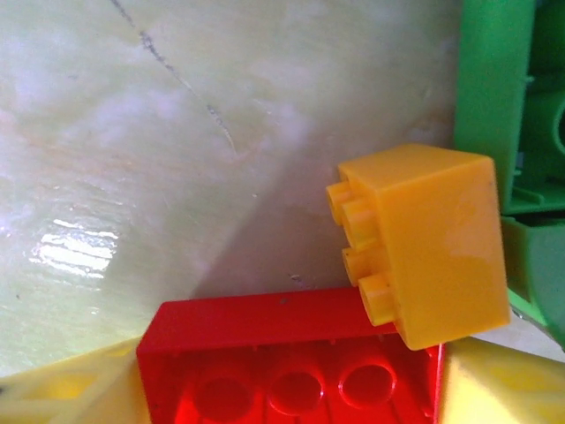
What's the z-distance of the red brick located at (265, 349) from the camera, in inches? Answer in a sentence.
=> Looking through the camera, the red brick located at (265, 349) is about 3.0 inches away.
i need the depth for point (13, 260)
[inches] Answer in a sentence.
=> Measured from the camera, point (13, 260) is 3.4 inches away.
If I'm looking through this camera, how far away is point (383, 18), in inches? Answer in a sentence.
=> In camera coordinates, point (383, 18) has a depth of 3.0 inches.
distance camera point (271, 284)
[inches] Answer in a sentence.
=> Point (271, 284) has a depth from the camera of 3.6 inches.
Tell me how far into the scene point (506, 205) sits, measured from the camera. [inches] Answer in a sentence.
=> Point (506, 205) appears at a camera distance of 2.5 inches.
